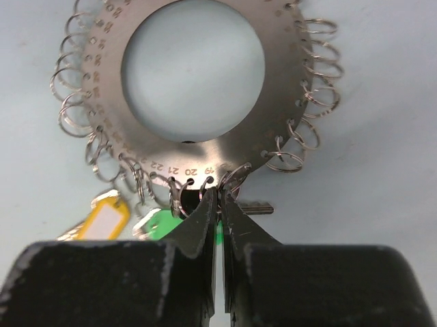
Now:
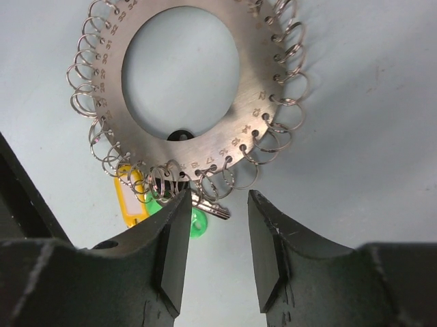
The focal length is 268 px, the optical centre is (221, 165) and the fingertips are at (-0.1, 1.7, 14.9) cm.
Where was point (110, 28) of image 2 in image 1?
[102, 26]
